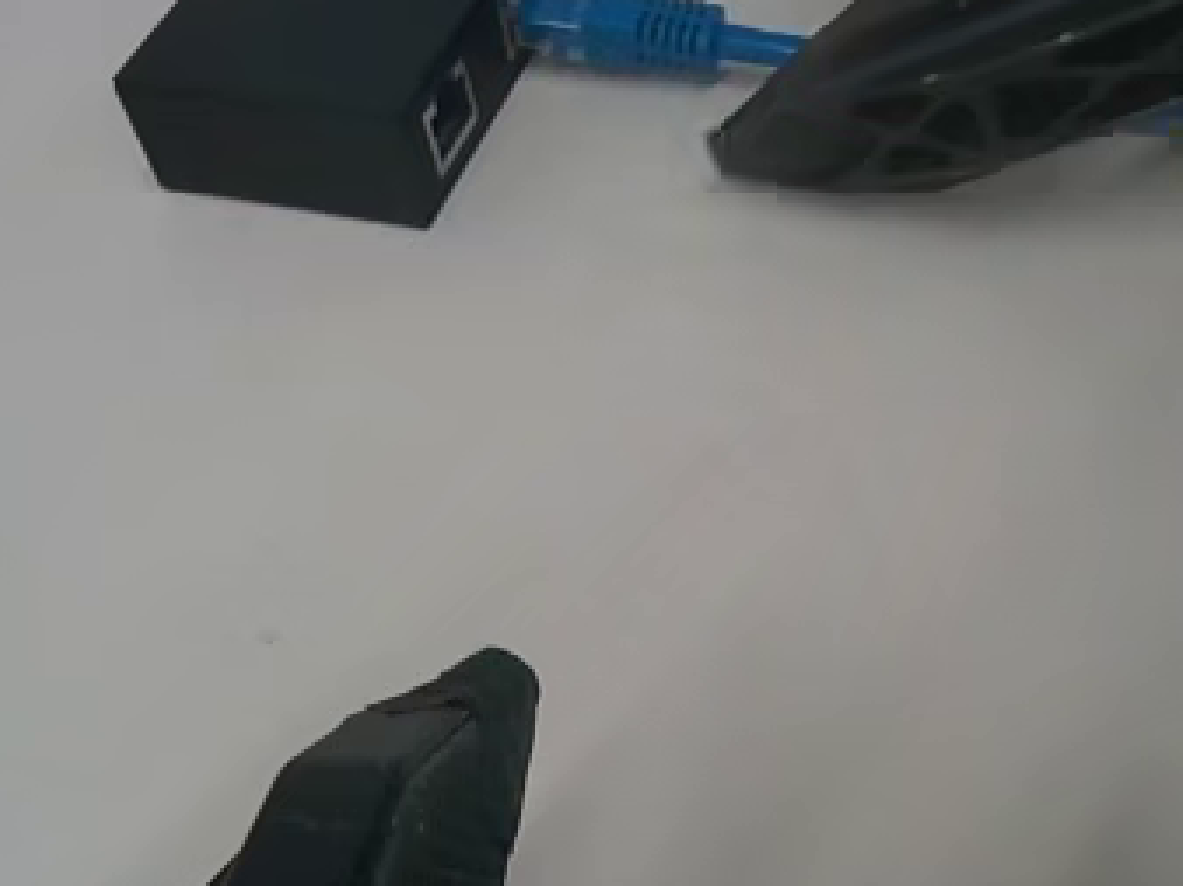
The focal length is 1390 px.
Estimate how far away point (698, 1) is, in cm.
20.3
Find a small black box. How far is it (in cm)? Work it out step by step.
Location: (330, 75)
Edge pixels: (169, 17), (518, 70)
Size in pixels = sqrt((518 - 169)**2 + (70 - 17)**2) = 353 px
Real size ~ 5.0 cm
Distance = focal length * real size / size in pixels = 1390 * 5.0 / 353 = 19.7 cm
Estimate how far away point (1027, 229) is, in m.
0.187
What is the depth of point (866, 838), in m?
0.140
